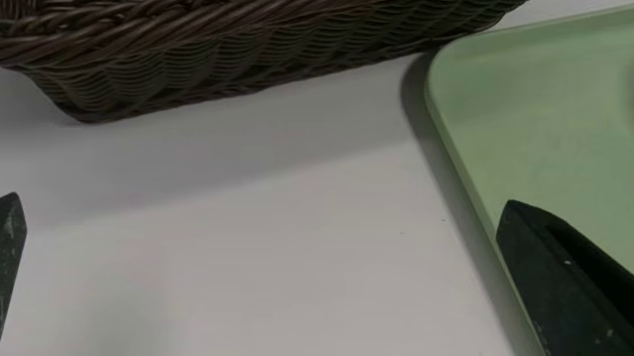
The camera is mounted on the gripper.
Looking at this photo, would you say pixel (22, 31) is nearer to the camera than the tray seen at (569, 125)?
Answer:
yes
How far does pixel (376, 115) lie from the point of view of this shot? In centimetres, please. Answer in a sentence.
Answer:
Relative to the camera, pixel (376, 115) sits at a depth of 32.7 cm.
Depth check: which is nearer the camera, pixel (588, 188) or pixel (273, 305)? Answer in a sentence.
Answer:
Out of pixel (588, 188) and pixel (273, 305), closest to the camera is pixel (273, 305).
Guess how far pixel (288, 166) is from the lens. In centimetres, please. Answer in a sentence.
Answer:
From where the picture was taken, pixel (288, 166) is about 30.3 cm away.
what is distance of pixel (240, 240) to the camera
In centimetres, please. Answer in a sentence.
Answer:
From the viewpoint of this photo, pixel (240, 240) is 28.0 cm away.
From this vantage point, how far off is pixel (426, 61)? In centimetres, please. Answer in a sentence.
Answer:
The range from the camera to pixel (426, 61) is 34.9 cm.
